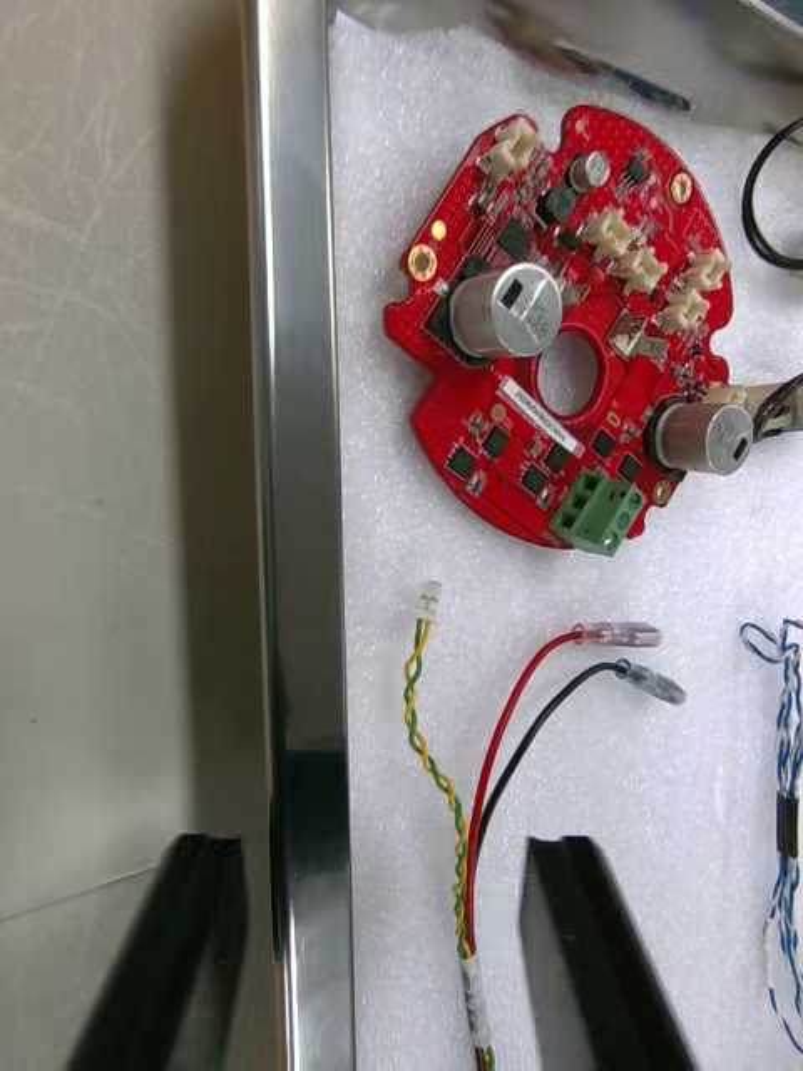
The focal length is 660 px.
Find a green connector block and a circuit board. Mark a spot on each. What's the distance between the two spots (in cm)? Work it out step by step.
Green connector block: pixel (594, 511), depth ≈ 14.1 cm
Circuit board: pixel (648, 273), depth ≈ 13.6 cm
Gap in the image plane ≈ 5.0 cm
Depth gap = 14.1 − 13.6 = 0.5 cm
Straight-line distance = √(gap in the image plane² + depth gap²) = √(5.0² + 0.5²) = 5.0 cm
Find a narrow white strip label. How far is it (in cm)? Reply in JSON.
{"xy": [527, 407], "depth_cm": 13.7}
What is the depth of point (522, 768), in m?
0.15
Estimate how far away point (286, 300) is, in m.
0.09
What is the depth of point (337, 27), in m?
0.12
